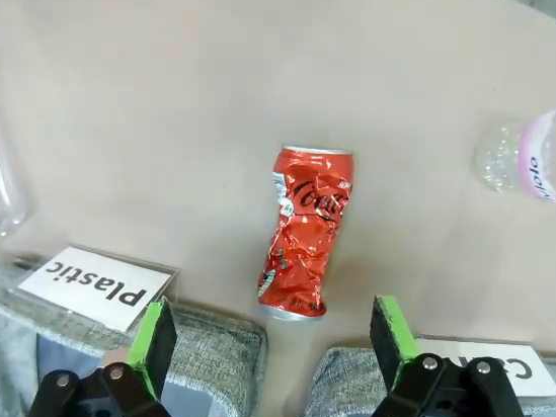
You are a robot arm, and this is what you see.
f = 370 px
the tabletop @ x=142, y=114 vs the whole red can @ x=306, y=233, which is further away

The tabletop.

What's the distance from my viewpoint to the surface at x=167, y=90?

Approx. 0.29 m.

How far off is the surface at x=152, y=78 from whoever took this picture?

Approx. 0.29 m.

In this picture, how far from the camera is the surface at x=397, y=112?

Approx. 0.27 m.

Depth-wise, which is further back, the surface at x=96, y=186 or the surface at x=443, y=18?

The surface at x=96, y=186.

